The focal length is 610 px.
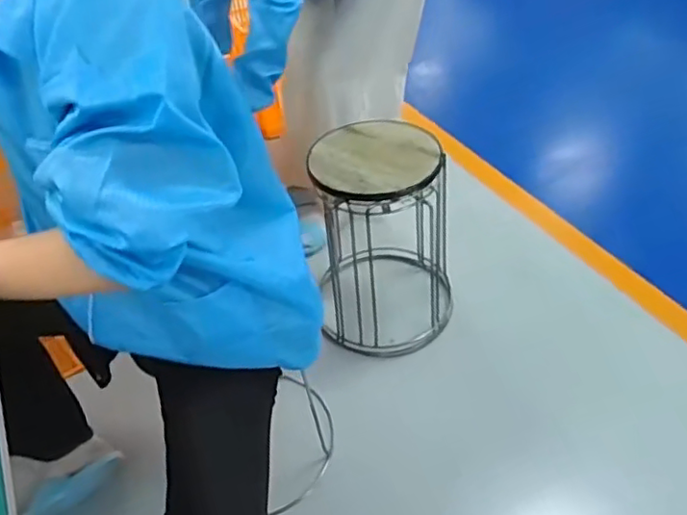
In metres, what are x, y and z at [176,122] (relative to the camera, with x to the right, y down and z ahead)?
(-0.158, -0.128, 0.578)

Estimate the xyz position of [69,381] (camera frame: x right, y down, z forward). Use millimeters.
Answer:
(-584, 265, 1296)

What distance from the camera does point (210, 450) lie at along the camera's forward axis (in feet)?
2.69

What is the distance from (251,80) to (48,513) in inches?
38.23

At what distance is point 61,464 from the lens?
1.26 metres

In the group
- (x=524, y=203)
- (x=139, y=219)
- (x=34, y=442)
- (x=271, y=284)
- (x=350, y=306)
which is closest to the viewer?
(x=139, y=219)

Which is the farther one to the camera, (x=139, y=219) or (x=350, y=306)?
(x=350, y=306)

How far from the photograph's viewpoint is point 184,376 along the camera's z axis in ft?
2.84

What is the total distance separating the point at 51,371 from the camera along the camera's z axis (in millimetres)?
1266

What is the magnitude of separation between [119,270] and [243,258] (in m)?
0.21

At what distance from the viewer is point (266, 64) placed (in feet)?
4.21

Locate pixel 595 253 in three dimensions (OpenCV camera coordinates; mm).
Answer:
(722, -11, 1749)

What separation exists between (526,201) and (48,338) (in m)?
1.43

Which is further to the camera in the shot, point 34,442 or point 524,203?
point 524,203

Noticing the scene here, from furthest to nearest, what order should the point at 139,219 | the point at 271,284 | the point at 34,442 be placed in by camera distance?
the point at 34,442 → the point at 271,284 → the point at 139,219

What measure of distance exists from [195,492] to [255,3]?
919mm

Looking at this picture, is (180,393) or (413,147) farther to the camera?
(413,147)

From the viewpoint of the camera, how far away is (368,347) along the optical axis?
1.53m

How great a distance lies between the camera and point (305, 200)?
167.7 cm

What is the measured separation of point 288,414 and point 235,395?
508 mm

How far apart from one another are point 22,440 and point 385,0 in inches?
48.23

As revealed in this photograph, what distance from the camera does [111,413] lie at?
1326 mm

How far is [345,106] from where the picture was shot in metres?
1.54
